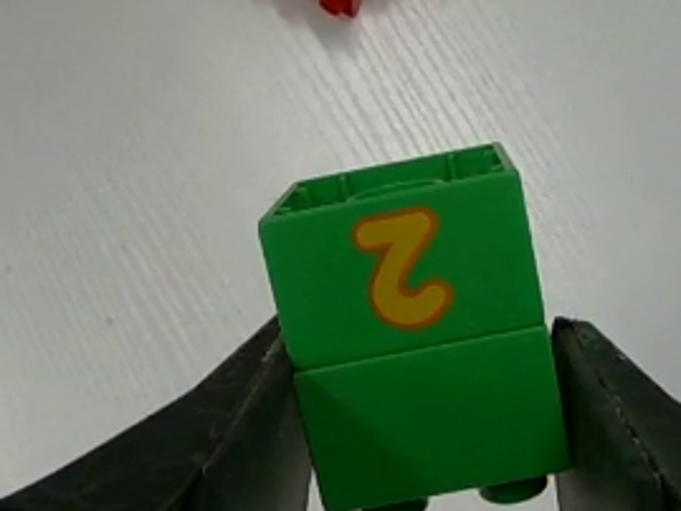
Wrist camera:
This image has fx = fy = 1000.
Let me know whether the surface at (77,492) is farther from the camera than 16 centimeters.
nope
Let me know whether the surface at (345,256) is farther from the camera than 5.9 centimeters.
yep
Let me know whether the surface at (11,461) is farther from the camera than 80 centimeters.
nope
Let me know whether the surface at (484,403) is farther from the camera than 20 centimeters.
nope
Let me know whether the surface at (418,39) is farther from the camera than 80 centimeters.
nope
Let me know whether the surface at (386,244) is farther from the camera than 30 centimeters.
nope
